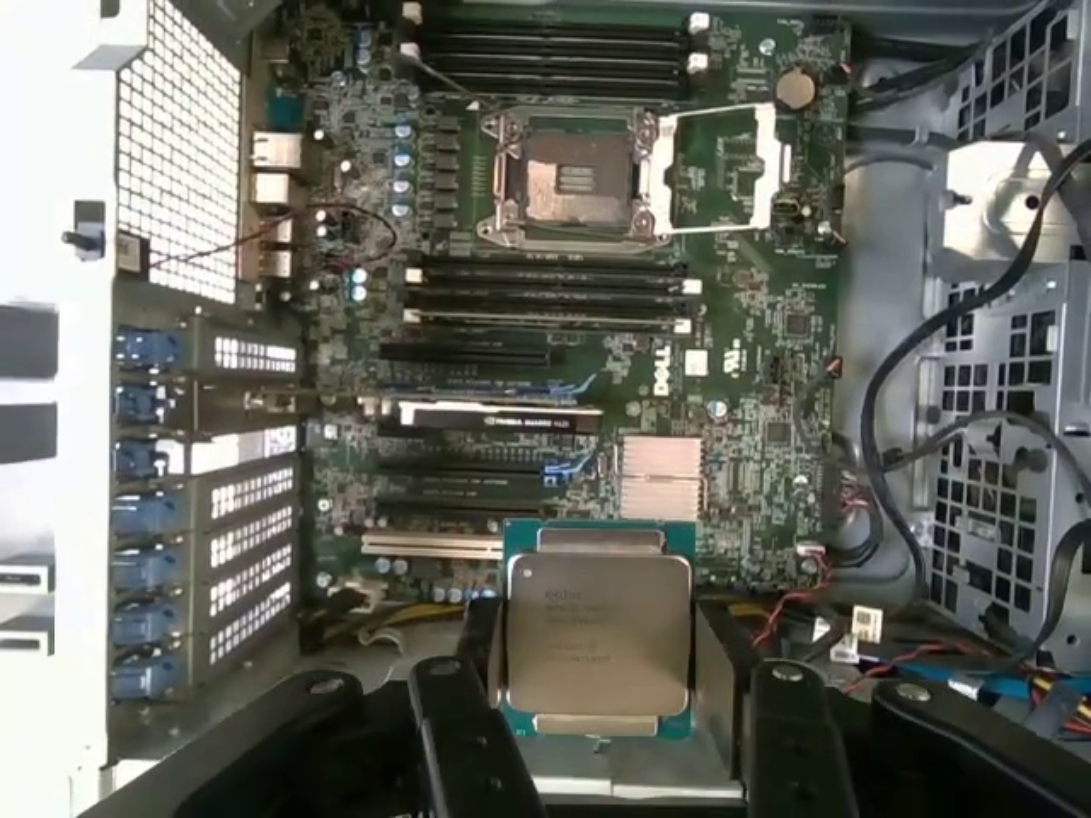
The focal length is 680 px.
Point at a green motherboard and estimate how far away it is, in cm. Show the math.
Position in the image: (573, 254)
Edges: (304, 303), (835, 297)
Size in pixels = √((835 − 304)² + (303 − 297)²) = 531 px
True size ≈ 28.7 cm
Depth = focal length × true size ÷ size in pixels = 680 × 28.7 ÷ 531 = 36.8 cm
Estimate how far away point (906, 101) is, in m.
0.375
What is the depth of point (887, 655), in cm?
31.3
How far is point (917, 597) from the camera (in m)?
0.376
